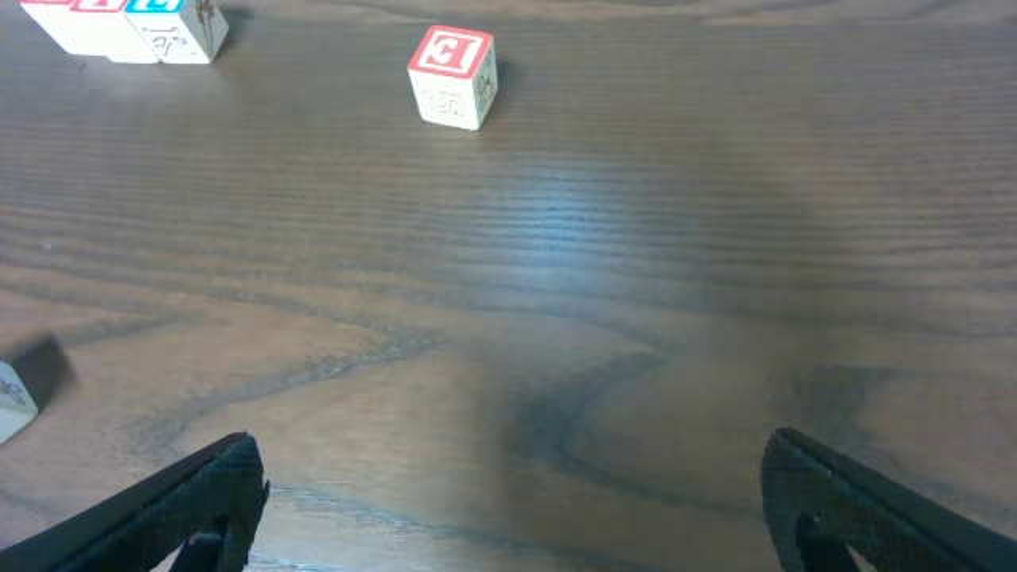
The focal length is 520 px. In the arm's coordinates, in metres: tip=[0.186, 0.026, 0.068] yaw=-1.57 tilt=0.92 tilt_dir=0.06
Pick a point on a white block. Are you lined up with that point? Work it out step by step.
White block: pixel (26, 410)
Spot straight below the gripper: (523, 509)
Error right in the picture ~ -0.183 m
Error up in the picture ~ 0.032 m
Picture right, in the arm's axes = (cos(yaw), sin(yaw)) = (cos(-1.57), sin(-1.57)) = (0.001, -1.000)
Picture up, in the arm's axes = (-sin(yaw), cos(yaw)) = (1.000, 0.001)
Move = error right * picture right + error up * picture up = -0.183 * (0.001, -1.000) + 0.032 * (1.000, 0.001) = (0.032, 0.183) m
Target = tip + move = (0.186, 0.026) + (0.032, 0.183) = (0.218, 0.209) m
Length of the move = sqrt(0.032**2 + 0.183**2) = 0.186 m
Lined up (within 0.02 m)? 0.186 >= 0.02, so no
